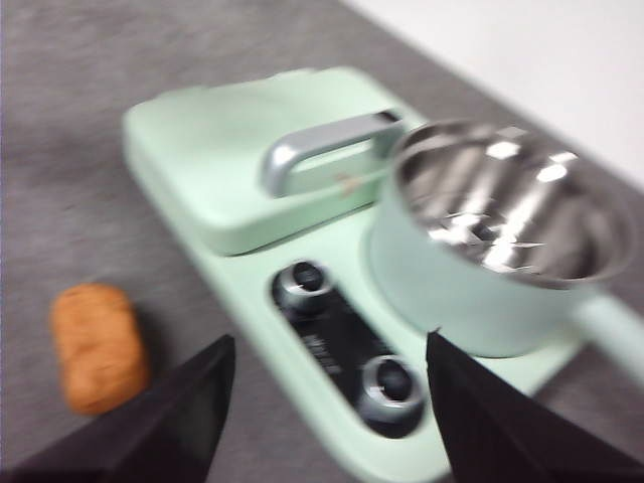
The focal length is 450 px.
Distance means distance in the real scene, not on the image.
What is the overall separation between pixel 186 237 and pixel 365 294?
0.461 ft

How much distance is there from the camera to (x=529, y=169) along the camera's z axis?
0.348m

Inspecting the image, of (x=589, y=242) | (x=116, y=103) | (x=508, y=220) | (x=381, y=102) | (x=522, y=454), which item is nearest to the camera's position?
(x=522, y=454)

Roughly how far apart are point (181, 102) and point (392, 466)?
0.327 meters

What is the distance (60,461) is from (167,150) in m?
0.307

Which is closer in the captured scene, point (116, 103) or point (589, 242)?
point (589, 242)

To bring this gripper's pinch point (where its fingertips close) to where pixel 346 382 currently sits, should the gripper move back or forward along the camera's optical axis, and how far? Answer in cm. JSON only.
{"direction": "forward", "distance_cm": 15.3}

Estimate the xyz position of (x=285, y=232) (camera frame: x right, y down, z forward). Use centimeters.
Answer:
(-3.4, -0.5, 34.2)

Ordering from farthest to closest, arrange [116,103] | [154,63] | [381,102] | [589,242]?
[154,63]
[116,103]
[381,102]
[589,242]

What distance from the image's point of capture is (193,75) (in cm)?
59.3

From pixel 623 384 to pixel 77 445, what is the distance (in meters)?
0.435

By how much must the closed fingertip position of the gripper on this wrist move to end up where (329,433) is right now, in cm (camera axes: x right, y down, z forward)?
(-0.1, 8.0, 13.5)

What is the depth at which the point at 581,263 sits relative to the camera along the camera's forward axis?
30.9 centimetres

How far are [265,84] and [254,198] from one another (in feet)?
0.578

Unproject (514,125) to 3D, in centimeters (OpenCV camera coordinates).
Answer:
(27.4, -17.0, 67.6)

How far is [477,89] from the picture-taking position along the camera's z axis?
2.426 ft

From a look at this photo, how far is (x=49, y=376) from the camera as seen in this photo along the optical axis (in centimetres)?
30.3

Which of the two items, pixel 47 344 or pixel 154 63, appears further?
pixel 154 63

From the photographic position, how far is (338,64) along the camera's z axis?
698mm

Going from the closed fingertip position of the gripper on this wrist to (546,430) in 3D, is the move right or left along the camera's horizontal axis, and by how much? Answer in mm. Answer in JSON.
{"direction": "right", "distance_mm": 35}

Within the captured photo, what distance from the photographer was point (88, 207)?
16.08 inches

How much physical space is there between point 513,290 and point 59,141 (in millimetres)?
448

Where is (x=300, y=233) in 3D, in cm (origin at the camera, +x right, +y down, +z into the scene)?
(-2.3, -0.5, 35.5)

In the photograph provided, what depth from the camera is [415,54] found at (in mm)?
787

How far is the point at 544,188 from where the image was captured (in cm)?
34.3

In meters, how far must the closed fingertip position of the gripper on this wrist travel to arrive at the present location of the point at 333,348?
0.172

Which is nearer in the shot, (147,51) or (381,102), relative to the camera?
(381,102)
